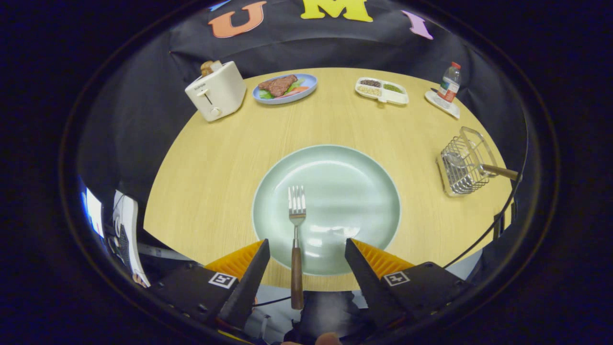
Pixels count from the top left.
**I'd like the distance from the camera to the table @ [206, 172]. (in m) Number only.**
0.273

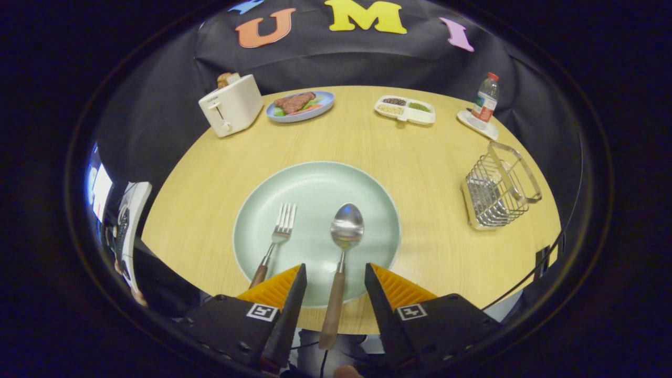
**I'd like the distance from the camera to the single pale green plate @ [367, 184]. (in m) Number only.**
0.206

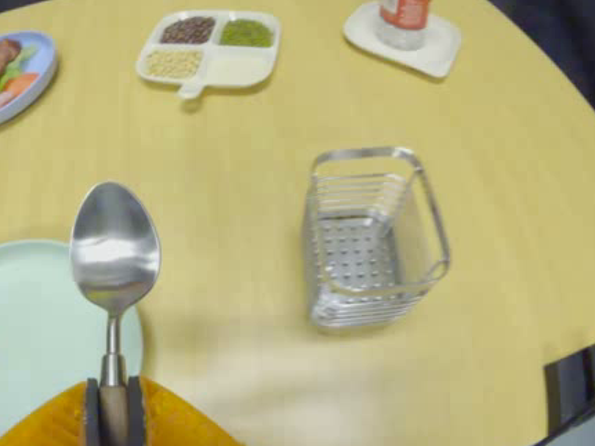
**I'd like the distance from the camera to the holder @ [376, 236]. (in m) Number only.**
0.354

